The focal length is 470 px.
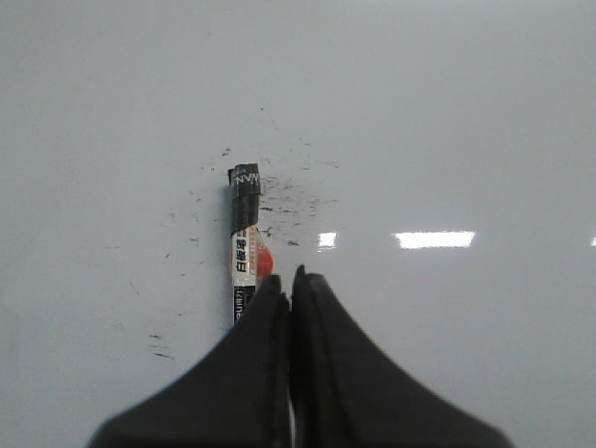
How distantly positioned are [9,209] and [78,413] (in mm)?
149

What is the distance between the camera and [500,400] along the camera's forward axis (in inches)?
13.06

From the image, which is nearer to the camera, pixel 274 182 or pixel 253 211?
pixel 253 211

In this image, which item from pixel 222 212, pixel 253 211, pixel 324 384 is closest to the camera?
pixel 324 384

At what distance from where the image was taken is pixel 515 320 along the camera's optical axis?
0.34 meters

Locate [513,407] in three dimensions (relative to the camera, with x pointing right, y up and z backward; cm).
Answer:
(14.7, -12.4, -33.1)

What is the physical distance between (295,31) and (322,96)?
55 mm

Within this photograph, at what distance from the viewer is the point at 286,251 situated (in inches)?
13.21

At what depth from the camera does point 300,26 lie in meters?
0.35

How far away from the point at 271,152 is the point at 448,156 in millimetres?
131

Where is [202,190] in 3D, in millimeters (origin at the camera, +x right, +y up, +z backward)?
(-69, 24, -337)

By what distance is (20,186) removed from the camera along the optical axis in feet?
1.10

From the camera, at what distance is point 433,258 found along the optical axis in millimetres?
341

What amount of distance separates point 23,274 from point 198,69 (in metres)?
0.19

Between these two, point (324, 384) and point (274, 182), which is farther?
point (274, 182)

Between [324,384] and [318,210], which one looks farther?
[318,210]

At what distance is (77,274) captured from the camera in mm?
331

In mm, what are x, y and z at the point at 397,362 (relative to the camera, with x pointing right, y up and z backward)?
(70, -97, -337)

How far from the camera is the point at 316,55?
1.142ft

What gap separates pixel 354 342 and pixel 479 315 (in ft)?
0.92

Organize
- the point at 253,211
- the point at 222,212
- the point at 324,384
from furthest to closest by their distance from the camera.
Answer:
1. the point at 222,212
2. the point at 253,211
3. the point at 324,384

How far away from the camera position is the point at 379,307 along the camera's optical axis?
339 millimetres

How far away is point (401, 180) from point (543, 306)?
132mm
